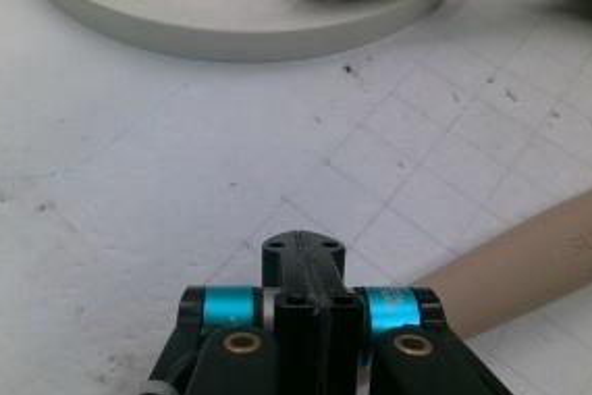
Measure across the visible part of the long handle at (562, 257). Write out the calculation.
Actual size ~ 2.2 cm
Endpoints: (542, 215), (578, 288)
Apparent size = sqrt((578 - 542)**2 + (288 - 215)**2) = 81 px
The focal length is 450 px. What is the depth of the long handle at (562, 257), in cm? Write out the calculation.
Distance from the camera = focal length * actual size / apparent size = 450 * 2.2 / 81 = 12.2 cm
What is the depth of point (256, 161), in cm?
14.5
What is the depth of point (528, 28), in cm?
17.6
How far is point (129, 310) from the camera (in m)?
0.123
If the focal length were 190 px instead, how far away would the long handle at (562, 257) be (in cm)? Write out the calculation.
Distance from the camera = focal length * actual size / apparent size = 190 * 2.2 / 81 = 5.2 cm
